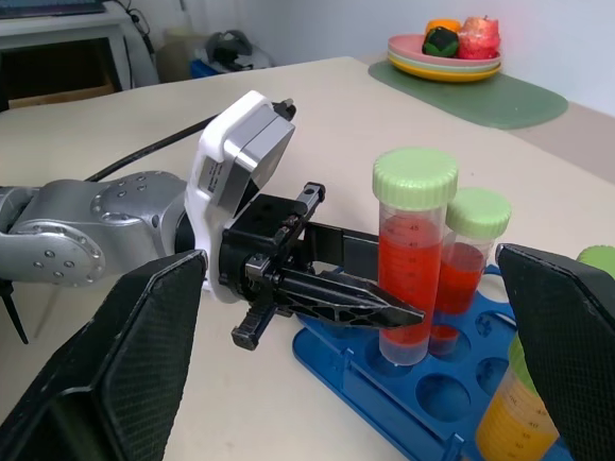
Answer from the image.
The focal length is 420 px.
What's the camera's distance to the spot at (365,309)?
A) 7.4 inches B) 10.8 inches
Answer: A)
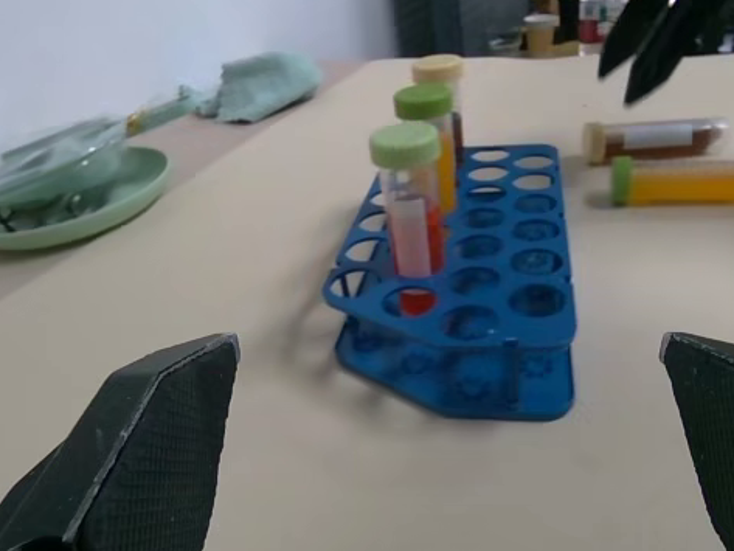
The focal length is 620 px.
What's the camera's distance to the spot at (700,359)?
A) 1.1 inches B) 1.9 inches C) 3.4 inches D) 0.6 inches
Answer: C)
